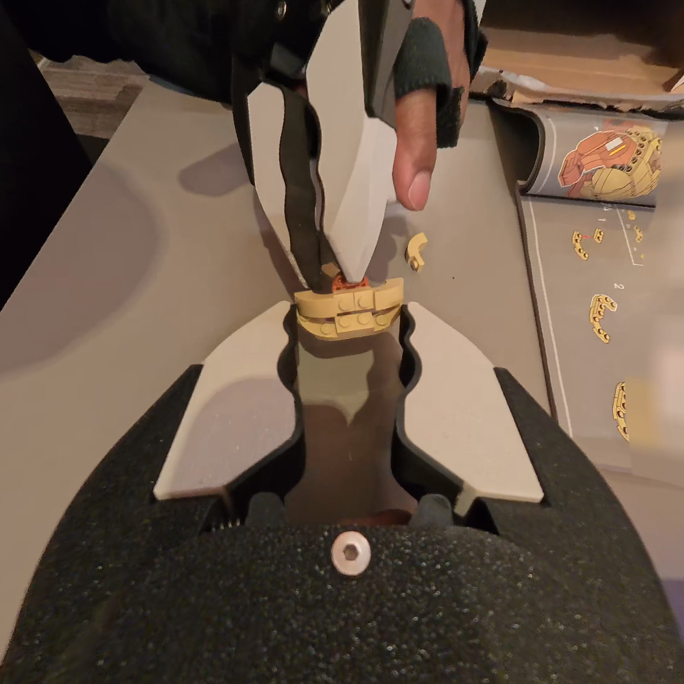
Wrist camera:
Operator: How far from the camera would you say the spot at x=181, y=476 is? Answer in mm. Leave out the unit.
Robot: 66
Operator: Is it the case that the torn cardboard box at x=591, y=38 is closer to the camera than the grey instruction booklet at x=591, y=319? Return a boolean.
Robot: false
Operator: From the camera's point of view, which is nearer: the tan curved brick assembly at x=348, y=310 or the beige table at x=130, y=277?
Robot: tan curved brick assembly
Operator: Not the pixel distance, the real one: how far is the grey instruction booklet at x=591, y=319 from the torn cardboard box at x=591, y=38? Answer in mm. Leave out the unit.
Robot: 379
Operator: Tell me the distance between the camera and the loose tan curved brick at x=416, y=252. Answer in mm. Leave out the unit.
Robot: 200
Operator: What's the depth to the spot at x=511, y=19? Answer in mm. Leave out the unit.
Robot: 353
